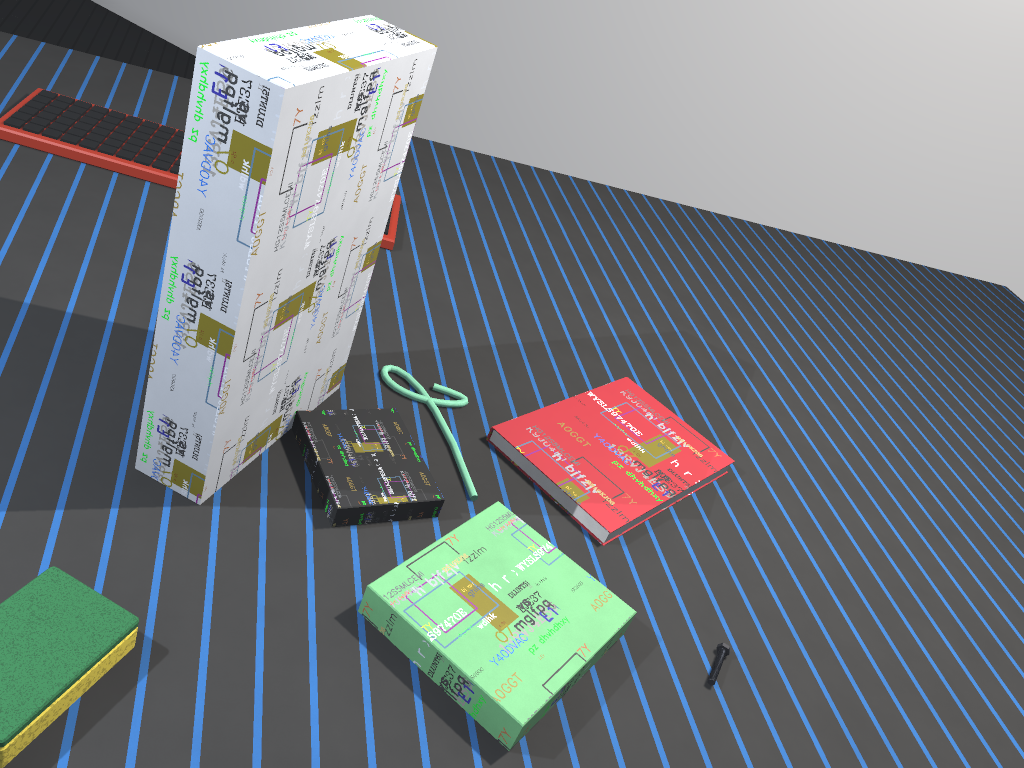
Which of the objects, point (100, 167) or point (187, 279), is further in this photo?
point (100, 167)

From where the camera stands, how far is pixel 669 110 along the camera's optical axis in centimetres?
273.6

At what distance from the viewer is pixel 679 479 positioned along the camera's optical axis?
85.5 centimetres

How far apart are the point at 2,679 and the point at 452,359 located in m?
0.518

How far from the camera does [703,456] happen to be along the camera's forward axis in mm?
901

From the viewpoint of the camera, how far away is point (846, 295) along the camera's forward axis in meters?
1.452

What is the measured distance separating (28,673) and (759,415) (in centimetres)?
77.7

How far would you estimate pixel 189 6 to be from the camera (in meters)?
3.308

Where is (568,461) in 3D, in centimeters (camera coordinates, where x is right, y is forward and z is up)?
(5.0, 82.0, -6.9)

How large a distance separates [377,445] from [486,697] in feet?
0.788

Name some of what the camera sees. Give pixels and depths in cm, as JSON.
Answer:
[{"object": "box", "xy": [273, 237], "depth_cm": 56.3}]

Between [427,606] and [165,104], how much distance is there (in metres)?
0.851

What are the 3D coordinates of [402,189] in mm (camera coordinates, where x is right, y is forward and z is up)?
(-144, 1213, 255)

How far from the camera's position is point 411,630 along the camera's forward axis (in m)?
0.600

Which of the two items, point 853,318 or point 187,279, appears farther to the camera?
point 853,318

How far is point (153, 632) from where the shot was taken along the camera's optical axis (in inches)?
22.14

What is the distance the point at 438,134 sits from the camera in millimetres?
3086

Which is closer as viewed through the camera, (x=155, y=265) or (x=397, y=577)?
(x=397, y=577)
